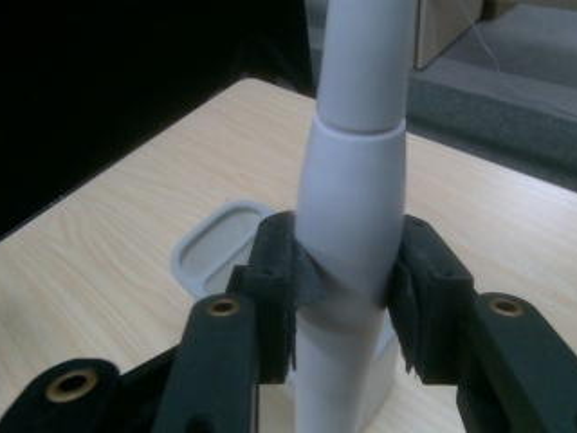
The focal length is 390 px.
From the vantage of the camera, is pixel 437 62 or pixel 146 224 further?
pixel 437 62

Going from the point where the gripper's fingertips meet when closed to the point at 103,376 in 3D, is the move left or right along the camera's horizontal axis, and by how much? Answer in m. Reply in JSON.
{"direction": "left", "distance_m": 0.041}

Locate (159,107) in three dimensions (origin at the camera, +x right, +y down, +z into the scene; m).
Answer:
(-0.205, -0.174, 0.631)

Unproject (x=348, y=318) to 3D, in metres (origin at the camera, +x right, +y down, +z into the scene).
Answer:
(0.015, 0.025, 0.094)

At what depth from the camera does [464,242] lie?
35.8 cm

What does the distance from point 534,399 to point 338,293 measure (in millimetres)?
47

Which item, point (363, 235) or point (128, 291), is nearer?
point (363, 235)

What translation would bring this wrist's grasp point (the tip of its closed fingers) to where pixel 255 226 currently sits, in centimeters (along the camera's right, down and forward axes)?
(-3.6, 0.0, 16.0)

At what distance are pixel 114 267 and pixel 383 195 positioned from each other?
15.73 inches

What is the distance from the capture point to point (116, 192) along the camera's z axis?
19.61 inches

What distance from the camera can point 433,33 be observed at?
5.365ft

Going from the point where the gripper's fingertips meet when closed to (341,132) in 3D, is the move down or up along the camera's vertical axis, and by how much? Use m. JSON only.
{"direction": "up", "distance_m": 0.023}

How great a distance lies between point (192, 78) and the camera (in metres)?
0.654

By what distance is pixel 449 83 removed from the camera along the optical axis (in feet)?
5.119

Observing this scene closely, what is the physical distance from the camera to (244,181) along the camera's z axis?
468 mm

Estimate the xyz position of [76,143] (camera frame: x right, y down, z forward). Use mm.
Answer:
(-298, -103, 563)

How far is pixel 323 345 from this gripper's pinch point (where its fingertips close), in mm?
29

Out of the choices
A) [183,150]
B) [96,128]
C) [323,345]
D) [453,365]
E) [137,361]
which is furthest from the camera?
[96,128]

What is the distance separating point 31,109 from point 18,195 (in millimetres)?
118

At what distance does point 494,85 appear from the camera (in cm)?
149.9

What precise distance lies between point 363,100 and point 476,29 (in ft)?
6.744

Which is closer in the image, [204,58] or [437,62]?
[204,58]

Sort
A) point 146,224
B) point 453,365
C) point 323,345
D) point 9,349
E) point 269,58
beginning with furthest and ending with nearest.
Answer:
point 269,58, point 146,224, point 9,349, point 323,345, point 453,365

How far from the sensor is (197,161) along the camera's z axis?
508 millimetres

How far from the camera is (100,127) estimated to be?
0.576m

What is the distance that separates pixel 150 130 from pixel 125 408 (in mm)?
626

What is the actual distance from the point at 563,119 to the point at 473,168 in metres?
1.202
